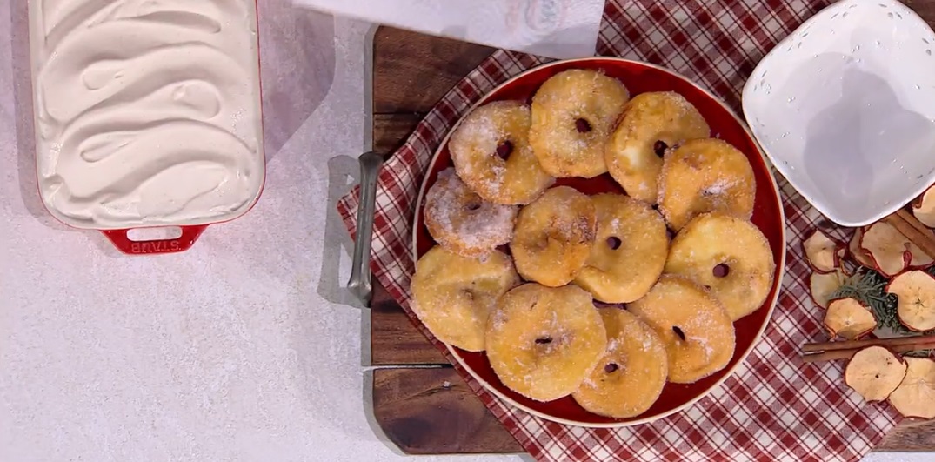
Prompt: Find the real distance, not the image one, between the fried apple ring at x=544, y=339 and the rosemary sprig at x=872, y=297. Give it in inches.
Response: About 10.3 in.

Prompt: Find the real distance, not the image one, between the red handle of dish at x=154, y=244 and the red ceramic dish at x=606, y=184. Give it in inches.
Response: About 14.0 in.

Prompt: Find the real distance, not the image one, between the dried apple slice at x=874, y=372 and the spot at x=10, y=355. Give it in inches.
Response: About 27.2 in.

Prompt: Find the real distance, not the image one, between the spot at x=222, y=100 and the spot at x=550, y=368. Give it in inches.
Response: About 12.6 in.

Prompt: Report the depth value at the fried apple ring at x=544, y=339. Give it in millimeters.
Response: About 904 mm.

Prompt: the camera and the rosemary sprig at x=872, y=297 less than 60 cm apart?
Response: No.

